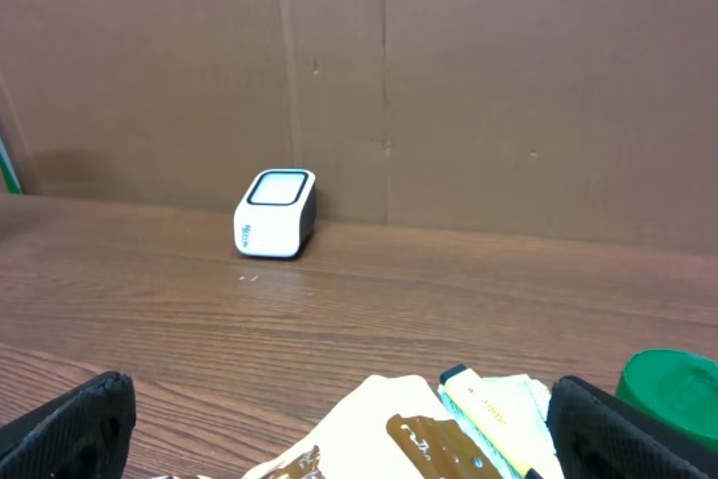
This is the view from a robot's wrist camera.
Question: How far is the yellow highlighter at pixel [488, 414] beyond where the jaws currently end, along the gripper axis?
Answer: 5.3 inches

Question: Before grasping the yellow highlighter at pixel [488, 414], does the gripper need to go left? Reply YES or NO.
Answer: NO

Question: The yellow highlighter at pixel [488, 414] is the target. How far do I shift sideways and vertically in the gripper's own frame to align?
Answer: 3.6 inches right, then 5.9 inches down

